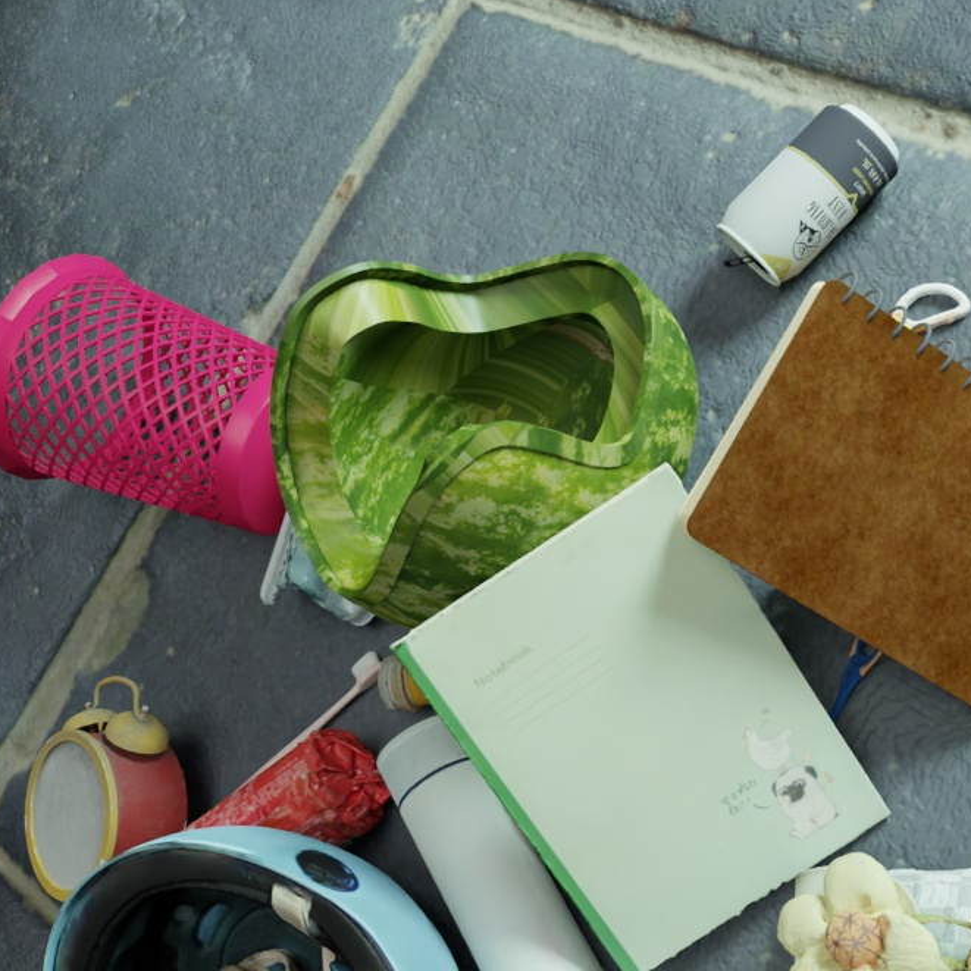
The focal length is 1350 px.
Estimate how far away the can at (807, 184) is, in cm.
88.9
